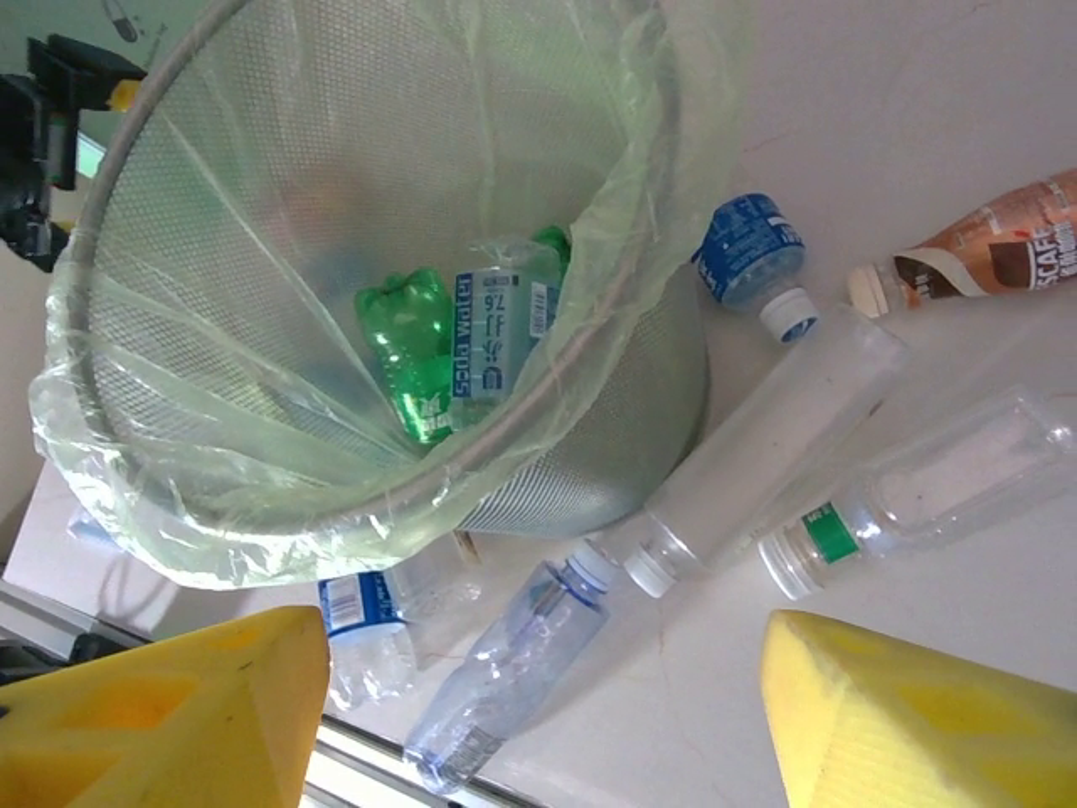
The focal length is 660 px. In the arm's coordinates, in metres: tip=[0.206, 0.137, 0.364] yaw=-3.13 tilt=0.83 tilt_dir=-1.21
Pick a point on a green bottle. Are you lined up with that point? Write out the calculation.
Green bottle: pixel (406, 315)
Where the gripper would land if lowered straight down: (740, 616)
Error right in the picture ≈ -0.181 m
Error up in the picture ≈ 0.181 m
Picture right, in the arm's axes = (cos(yaw), sin(yaw)) = (cos(-3.13), sin(-3.13)) = (-1.000, -0.012)
Picture up, in the arm's axes = (-sin(yaw), cos(yaw)) = (0.012, -1.000)
Move = error right × picture right + error up × picture up = -0.181 × (-1.000, -0.012) + 0.181 × (0.012, -1.000) = (0.183, -0.179) m
Target = tip + move = (0.206, 0.137) + (0.183, -0.179) = (0.389, -0.042) m
Distance to move = √(0.183² + (-0.179)²) = 0.256 m
Lined up (within 0.02 m)? 0.256 ≥ 0.02, so no
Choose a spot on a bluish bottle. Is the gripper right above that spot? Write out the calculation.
Bluish bottle: pixel (749, 260)
Where the gripper would land if lowered straight down: (740, 616)
Error right in the picture ≈ 0.027 m
Error up in the picture ≈ 0.208 m
Picture right, in the arm's axes = (cos(yaw), sin(yaw)) = (cos(-3.13), sin(-3.13)) = (-1.000, -0.012)
Picture up, in the arm's axes = (-sin(yaw), cos(yaw)) = (0.012, -1.000)
Move = error right × picture right + error up × picture up = 0.027 × (-1.000, -0.012) + 0.208 × (0.012, -1.000) = (-0.025, -0.208) m
Target = tip + move = (0.206, 0.137) + (-0.025, -0.208) = (0.181, -0.071) m
Distance to move = √((-0.025)² + (-0.208)²) = 0.209 m
Lined up (within 0.02 m)? 0.209 ≥ 0.02, so no
